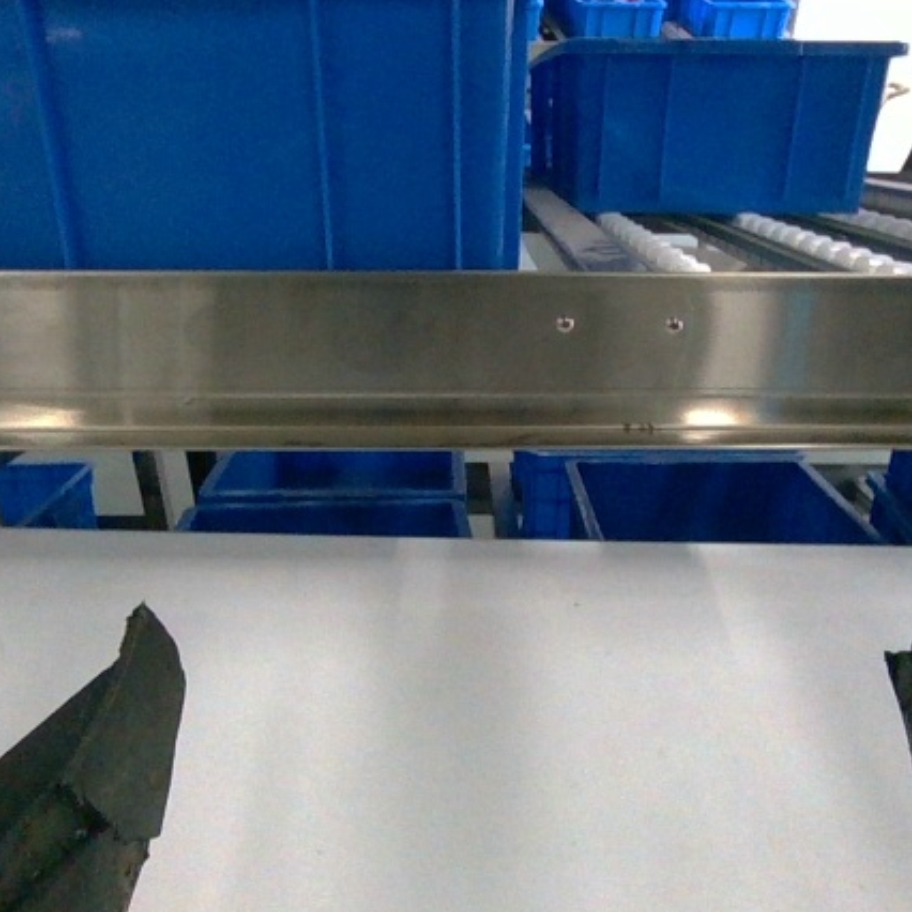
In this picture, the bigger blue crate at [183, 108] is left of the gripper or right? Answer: Left, that's it.
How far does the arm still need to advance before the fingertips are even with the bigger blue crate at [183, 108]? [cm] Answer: It's 38.2 cm.
